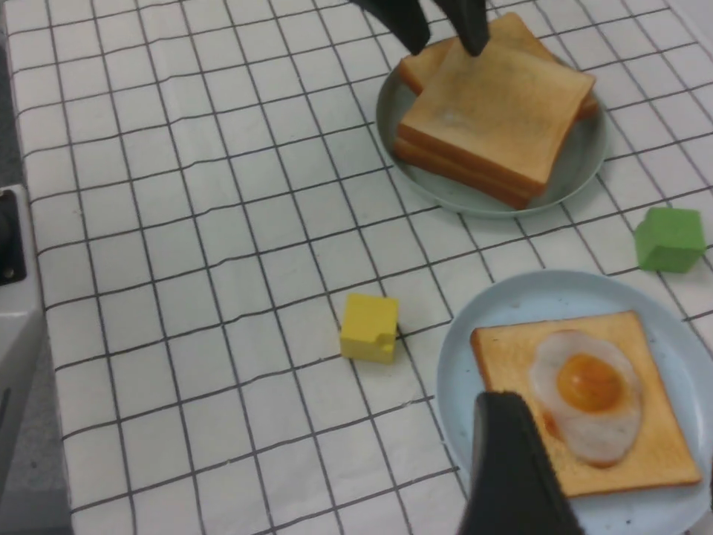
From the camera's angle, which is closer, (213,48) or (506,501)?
(506,501)

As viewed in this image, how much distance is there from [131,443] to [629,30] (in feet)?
1.85

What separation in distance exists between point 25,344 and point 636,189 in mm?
485

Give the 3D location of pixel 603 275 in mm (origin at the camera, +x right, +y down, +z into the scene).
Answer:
(177, 6, 484)

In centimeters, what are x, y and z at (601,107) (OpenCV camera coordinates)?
(20.3, -13.3, 56.5)

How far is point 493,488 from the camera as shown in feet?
0.28

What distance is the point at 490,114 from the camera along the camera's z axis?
535 mm

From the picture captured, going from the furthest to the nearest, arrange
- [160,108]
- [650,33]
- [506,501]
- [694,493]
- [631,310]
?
[650,33]
[160,108]
[631,310]
[694,493]
[506,501]

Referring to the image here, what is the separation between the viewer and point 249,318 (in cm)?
48.5

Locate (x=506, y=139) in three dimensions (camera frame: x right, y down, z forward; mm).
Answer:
(116, -99, 523)

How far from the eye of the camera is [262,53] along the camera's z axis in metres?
0.62

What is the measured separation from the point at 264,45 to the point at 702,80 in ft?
1.30

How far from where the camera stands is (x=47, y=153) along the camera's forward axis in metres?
0.56

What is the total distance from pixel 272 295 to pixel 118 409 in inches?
5.16

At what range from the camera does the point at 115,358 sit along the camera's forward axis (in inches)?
18.49

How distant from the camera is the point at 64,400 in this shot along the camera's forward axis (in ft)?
1.49

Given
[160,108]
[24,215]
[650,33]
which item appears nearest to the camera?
[24,215]

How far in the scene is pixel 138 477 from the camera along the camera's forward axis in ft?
1.41

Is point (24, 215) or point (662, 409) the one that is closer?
point (662, 409)

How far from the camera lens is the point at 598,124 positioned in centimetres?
56.2

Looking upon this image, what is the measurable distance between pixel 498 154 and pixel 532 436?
0.44 m

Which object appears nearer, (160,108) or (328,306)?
(328,306)

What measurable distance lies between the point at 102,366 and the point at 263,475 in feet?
0.45
